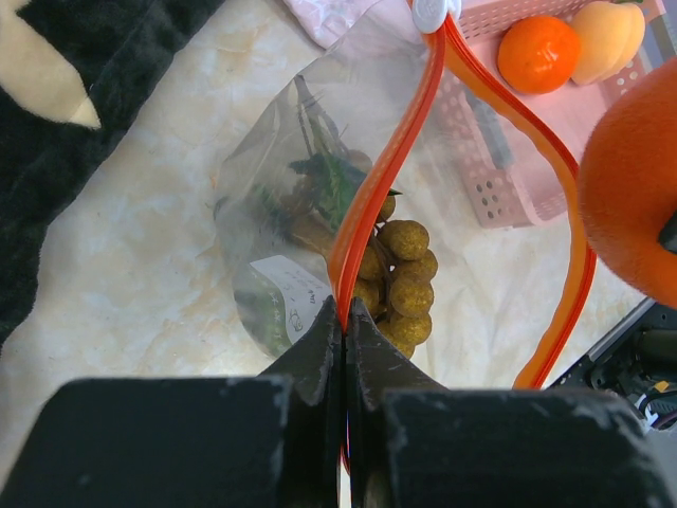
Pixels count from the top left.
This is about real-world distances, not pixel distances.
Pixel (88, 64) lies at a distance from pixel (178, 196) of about 0.116 m.
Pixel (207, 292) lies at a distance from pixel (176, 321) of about 0.033 m.
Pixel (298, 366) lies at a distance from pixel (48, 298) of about 0.300 m.
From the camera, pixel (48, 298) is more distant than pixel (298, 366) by 0.215 m.
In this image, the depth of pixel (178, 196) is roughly 0.339 m.
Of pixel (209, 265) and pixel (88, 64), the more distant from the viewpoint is pixel (209, 265).
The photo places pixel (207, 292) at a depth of 0.342 m.
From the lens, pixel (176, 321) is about 0.331 m away.
